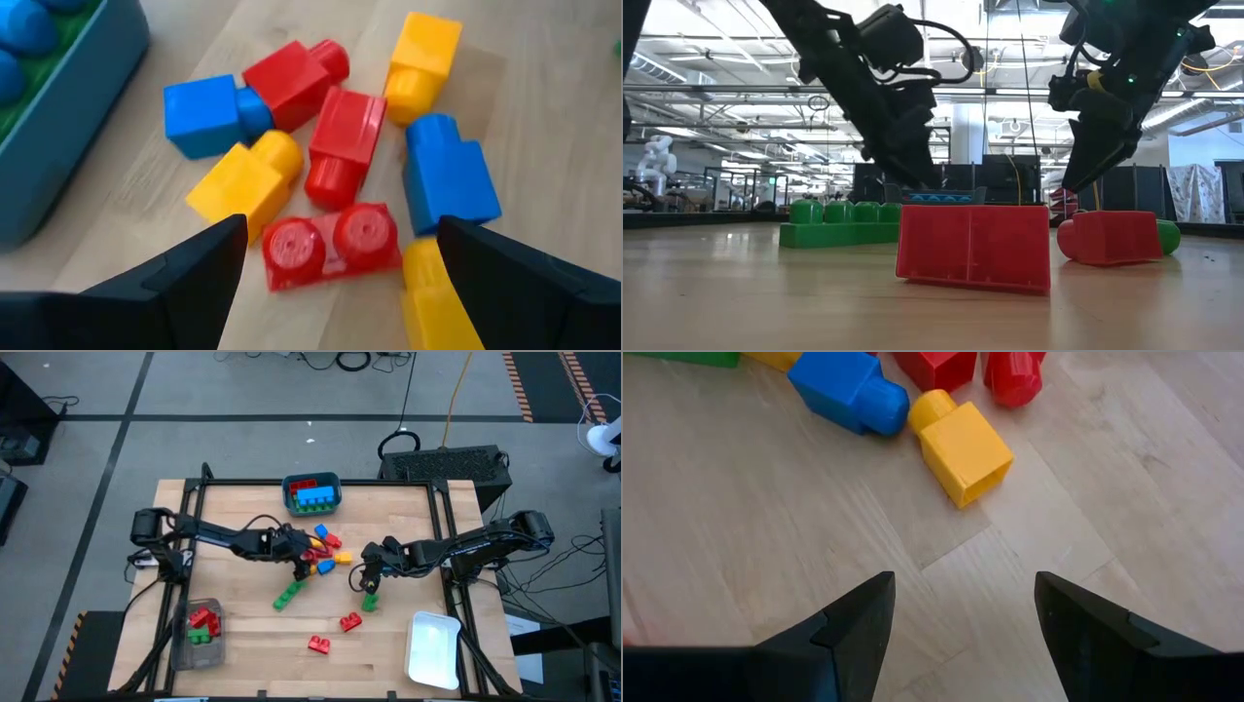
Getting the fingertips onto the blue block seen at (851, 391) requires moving 5.4 centimeters left, 6.5 centimeters up and 7.8 centimeters forward.
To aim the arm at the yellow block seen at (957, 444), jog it 0.0 centimeters left and 4.0 centimeters up.
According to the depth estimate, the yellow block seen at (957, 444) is 15.2 centimeters from the camera.
